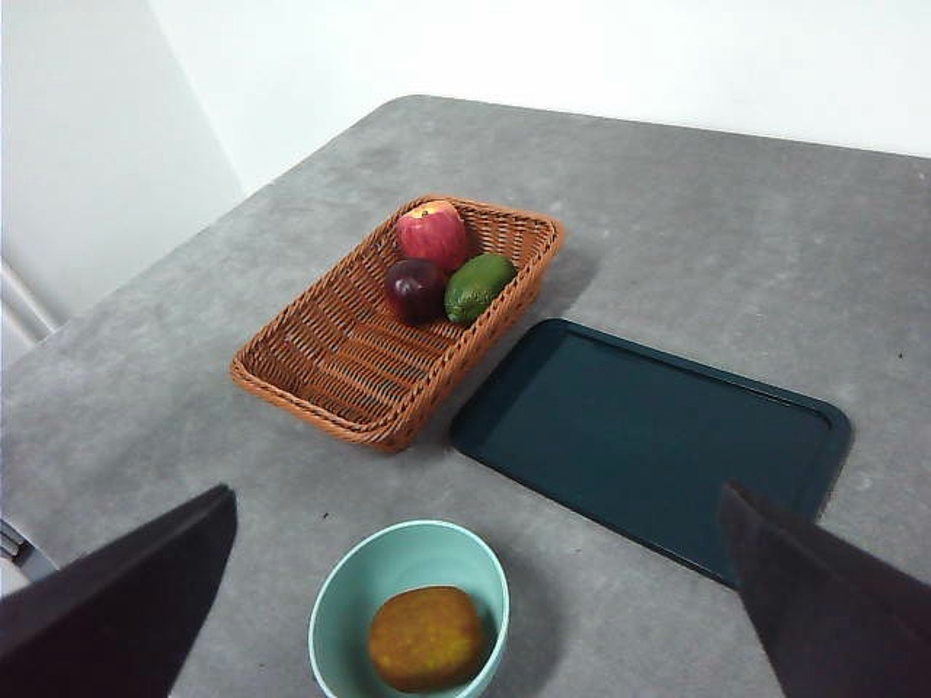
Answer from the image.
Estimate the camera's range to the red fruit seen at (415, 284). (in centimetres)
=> around 59.1cm
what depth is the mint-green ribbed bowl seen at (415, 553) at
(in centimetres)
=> around 43.6cm
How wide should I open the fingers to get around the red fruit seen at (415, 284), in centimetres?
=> around 5.3cm
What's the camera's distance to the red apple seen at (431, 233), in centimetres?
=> around 62.4cm
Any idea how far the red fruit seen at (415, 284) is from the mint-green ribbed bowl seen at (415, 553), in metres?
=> around 0.248m
